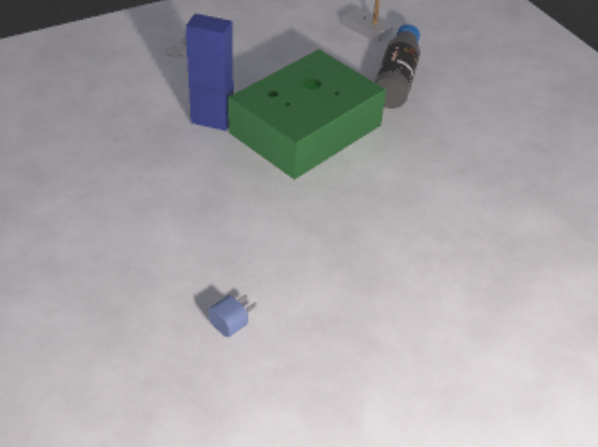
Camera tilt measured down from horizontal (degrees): 45
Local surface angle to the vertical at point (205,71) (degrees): 0
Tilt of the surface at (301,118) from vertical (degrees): 90
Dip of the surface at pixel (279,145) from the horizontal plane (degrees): 89
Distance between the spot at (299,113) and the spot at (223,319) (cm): 28
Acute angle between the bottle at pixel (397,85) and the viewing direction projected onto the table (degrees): 12
